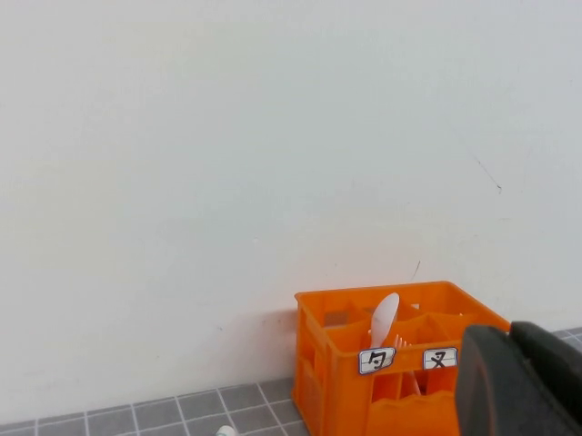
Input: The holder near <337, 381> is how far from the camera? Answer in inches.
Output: 20.7
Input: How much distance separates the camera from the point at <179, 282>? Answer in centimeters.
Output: 62.6
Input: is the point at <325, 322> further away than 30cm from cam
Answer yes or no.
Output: Yes.
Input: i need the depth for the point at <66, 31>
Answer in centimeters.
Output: 50.9
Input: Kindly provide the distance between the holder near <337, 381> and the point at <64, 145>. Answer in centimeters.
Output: 35.0
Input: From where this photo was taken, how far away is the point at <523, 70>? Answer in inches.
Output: 26.9
